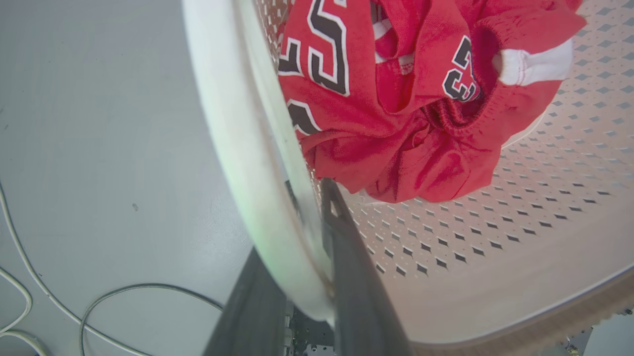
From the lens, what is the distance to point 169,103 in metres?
0.406

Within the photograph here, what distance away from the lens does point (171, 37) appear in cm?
39.5

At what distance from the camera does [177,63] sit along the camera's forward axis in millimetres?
399

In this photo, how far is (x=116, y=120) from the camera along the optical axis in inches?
16.13

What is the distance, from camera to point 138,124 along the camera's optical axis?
411 mm

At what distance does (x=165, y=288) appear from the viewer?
43.8cm

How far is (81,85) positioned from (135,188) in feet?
0.652

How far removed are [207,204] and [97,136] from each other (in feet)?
0.737

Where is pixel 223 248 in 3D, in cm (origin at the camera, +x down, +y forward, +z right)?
(14.2, 43.1, -16.3)

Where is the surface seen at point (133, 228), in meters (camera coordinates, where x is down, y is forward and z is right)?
(0.106, 0.425, -0.323)

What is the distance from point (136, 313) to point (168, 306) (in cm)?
6.6

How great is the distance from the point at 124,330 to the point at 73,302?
11.2 centimetres

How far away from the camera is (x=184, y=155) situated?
1.357 ft

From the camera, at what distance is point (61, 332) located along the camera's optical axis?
17.62 inches

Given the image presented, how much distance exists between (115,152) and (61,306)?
331 millimetres

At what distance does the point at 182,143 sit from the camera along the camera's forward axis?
0.412 metres

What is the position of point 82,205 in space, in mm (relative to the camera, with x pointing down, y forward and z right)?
(66, 418, -414)

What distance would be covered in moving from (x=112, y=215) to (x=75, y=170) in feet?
0.332
